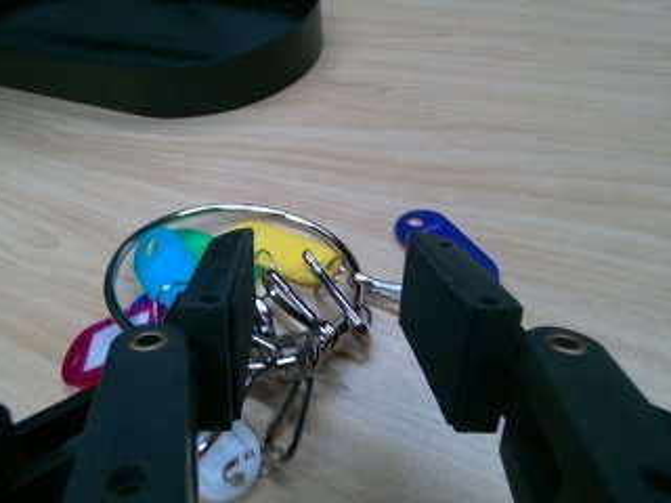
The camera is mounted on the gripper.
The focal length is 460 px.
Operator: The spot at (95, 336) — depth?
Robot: About 14.6 centimetres.
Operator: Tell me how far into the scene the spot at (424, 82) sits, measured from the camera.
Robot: About 25.7 centimetres.
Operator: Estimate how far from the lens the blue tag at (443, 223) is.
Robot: About 18.2 centimetres.
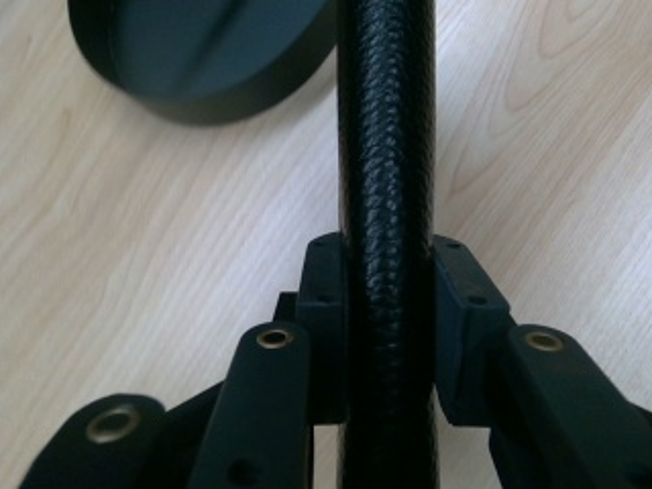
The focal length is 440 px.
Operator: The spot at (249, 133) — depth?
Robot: About 23.4 centimetres.
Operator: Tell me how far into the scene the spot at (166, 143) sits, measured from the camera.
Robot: About 24.7 centimetres.
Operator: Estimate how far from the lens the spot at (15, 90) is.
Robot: About 28.3 centimetres.
